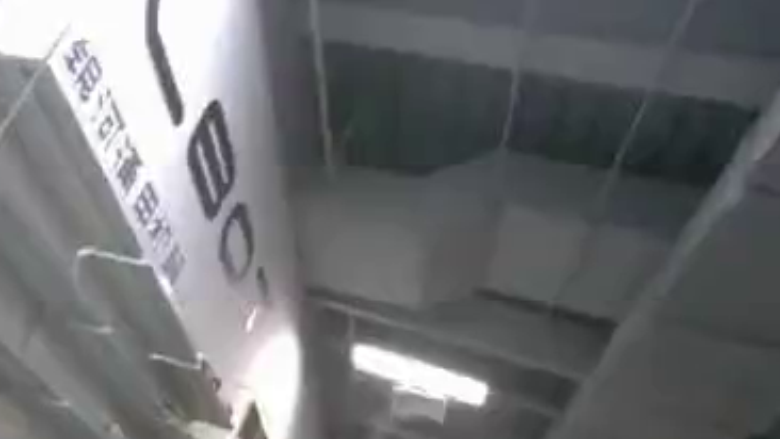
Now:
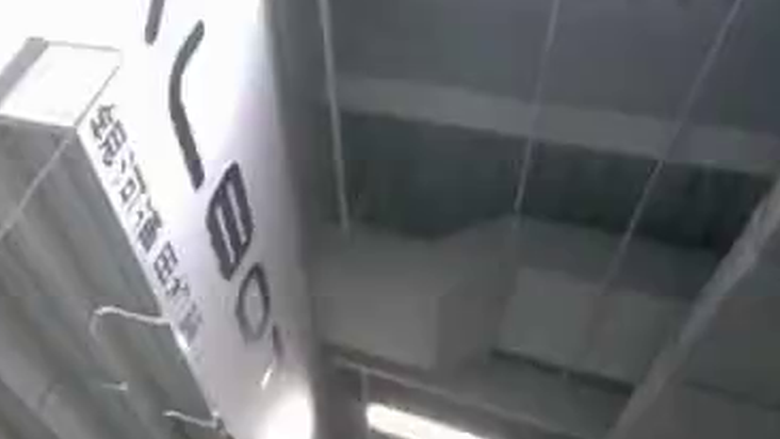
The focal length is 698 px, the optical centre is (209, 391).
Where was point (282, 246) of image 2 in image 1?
[265, 184]
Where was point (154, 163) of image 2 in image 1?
[132, 99]
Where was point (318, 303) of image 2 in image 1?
[303, 244]
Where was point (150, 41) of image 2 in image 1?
out of view
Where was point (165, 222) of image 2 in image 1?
[144, 162]
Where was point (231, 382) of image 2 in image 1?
[215, 323]
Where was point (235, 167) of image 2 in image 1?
[216, 104]
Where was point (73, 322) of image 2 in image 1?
[53, 265]
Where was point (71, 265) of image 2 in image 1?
[48, 205]
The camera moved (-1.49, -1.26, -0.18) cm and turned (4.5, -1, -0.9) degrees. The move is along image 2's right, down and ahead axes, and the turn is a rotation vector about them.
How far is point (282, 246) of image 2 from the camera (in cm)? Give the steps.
In image 1: (265, 184)
Lens distortion: small
With the camera's turn undone = (265, 184) rotated by (-4.5, 1, 0.9) degrees = (279, 243)
Disparity in x = 279 - 282 = -3 px, too small to triangulate
Depth by eye ~ 438.2 cm
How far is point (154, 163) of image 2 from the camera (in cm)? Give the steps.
In image 1: (132, 99)
Lens distortion: small
With the camera's turn undone = (132, 99) rotated by (-4.5, 1, 0.9) degrees = (150, 161)
Disparity in x = 150 - 154 = -4 px, too small to triangulate
Depth by eye ~ 285.7 cm
